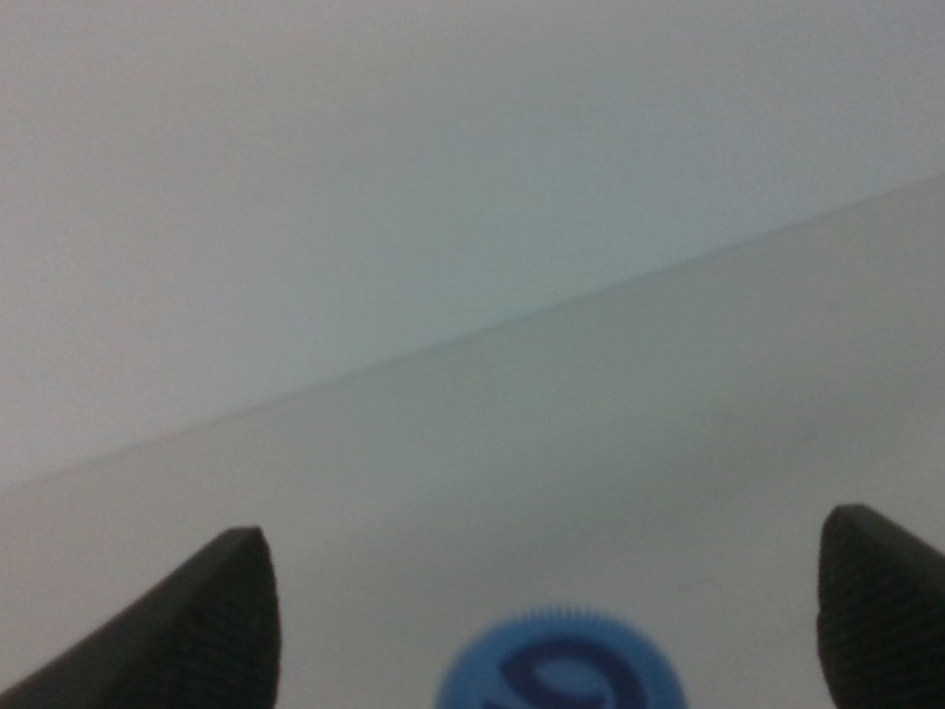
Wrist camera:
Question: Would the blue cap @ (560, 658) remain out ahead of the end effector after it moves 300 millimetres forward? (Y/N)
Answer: N

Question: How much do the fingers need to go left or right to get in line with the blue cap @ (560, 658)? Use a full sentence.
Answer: Lining my fingers up with the blue cap @ (560, 658) takes a sideways move of 0.4 inches to the right.

